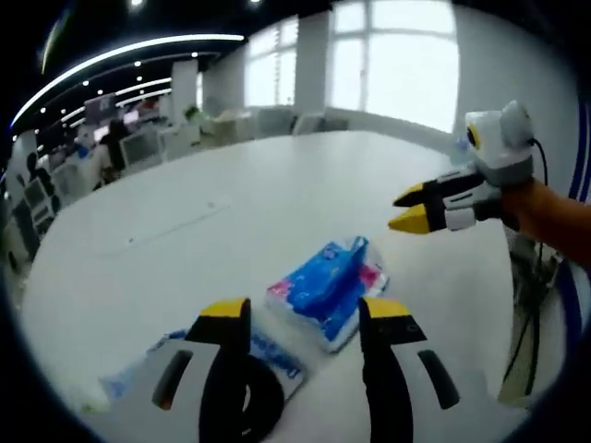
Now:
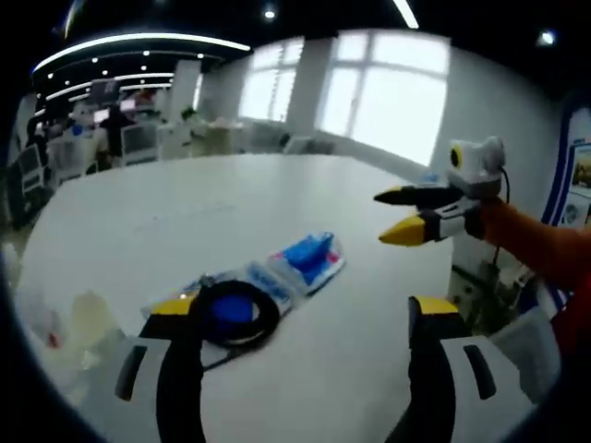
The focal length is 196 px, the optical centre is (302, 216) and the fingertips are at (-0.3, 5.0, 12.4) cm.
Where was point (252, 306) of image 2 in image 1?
[246, 391]
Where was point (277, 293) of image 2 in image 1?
[280, 363]
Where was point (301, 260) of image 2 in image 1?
[318, 298]
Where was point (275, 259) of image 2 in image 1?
[278, 298]
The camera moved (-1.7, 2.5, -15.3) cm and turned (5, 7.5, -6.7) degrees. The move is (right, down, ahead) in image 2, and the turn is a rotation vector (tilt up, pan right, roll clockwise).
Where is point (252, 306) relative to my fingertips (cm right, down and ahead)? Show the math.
Match in image 1: (246, 391)
Lens distortion: too large to triangulate
Depth ~ 25.3 cm
Right of the camera ~ -7.2 cm
Down from the camera ~ 12.9 cm
From the fingertips = (right, down, depth) - fingertips = (-7.2, 12.9, 25.3) - (-0.3, 5.0, 12.4) = (-6.9, 7.9, 12.9) cm
If I closed now, would that point be between the fingertips? no
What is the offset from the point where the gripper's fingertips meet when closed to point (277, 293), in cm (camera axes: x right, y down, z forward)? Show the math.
Match in image 1: (280, 363)
Lens distortion: too large to triangulate
Depth ~ 27.7 cm
Right of the camera ~ -3.8 cm
Down from the camera ~ 11.5 cm
From the fingertips = (right, down, depth) - fingertips = (-3.8, 11.5, 27.7) - (-0.3, 5.0, 12.4) = (-3.5, 6.5, 15.3) cm
If I closed now, would that point be between the fingertips? no
